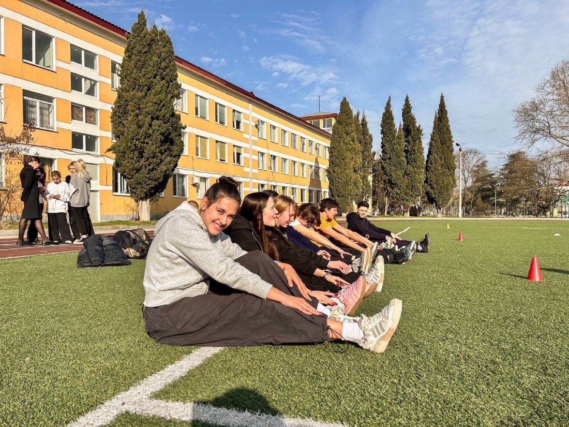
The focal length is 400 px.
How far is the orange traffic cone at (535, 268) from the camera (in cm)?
515.6
